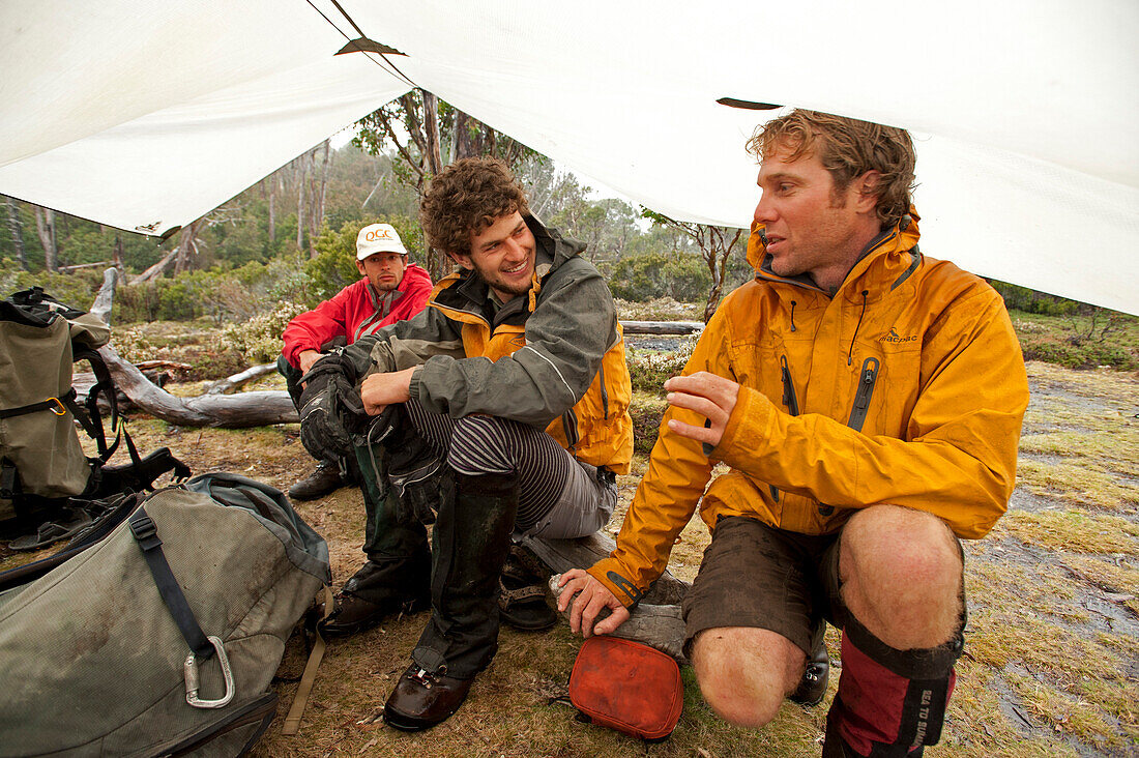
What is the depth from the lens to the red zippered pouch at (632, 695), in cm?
155.3
